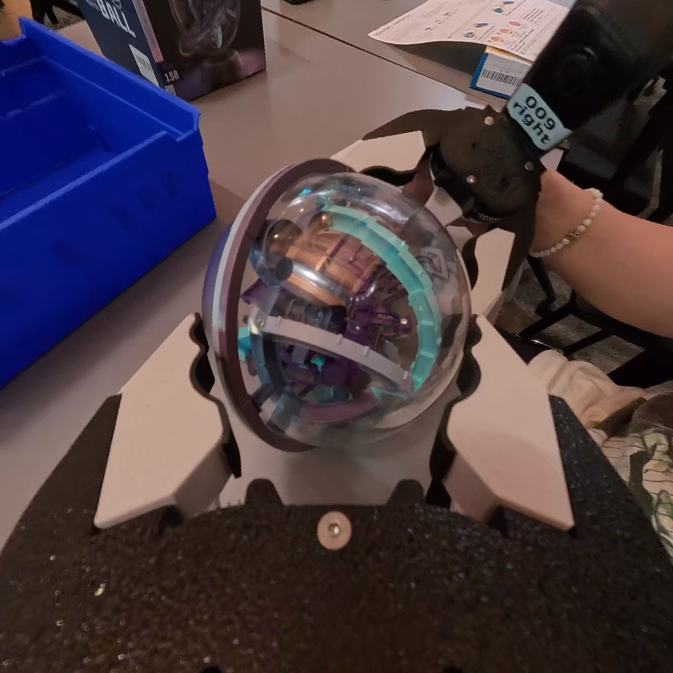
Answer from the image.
**Question:** Is the spot at pixel (616, 148) out past 200 cm from the camera?
**Answer:** No.

**Question:** Would you say the spot at pixel (178, 464) sits under 10 cm away from the camera?
**Answer:** Yes.

**Question:** Give me the depth of the spot at pixel (532, 258). Measure in cm. No need to be exact.
**Answer:** 114

**Question:** The spot at pixel (166, 14) is further than the spot at pixel (147, 238) by how much, in cm? No need to be exact.
**Answer:** 7

**Question:** Now determine: the spot at pixel (550, 328) or the spot at pixel (293, 204), which is farther from the camera?
**Answer:** spot at pixel (550, 328)

**Question:** What's the as-the-crow-flies distance from the spot at pixel (550, 328) to the spot at pixel (178, 464), in cm? No need to be exact.
**Answer:** 145

**Question:** Next, the distance between the spot at pixel (532, 258) and the spot at pixel (147, 238). Measure in cm. No need to be exact.
**Answer:** 133

